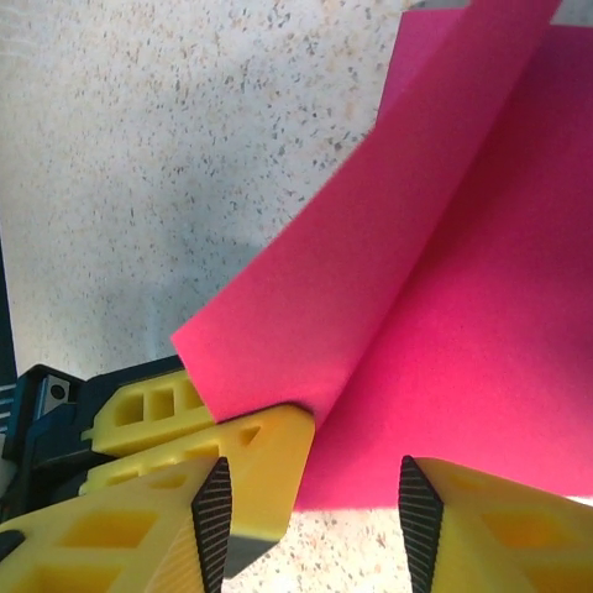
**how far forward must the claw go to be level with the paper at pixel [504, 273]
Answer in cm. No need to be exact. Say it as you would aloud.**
Four centimetres.

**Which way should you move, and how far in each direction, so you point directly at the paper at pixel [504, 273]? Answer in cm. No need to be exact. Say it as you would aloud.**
Five centimetres right, then three centimetres up.

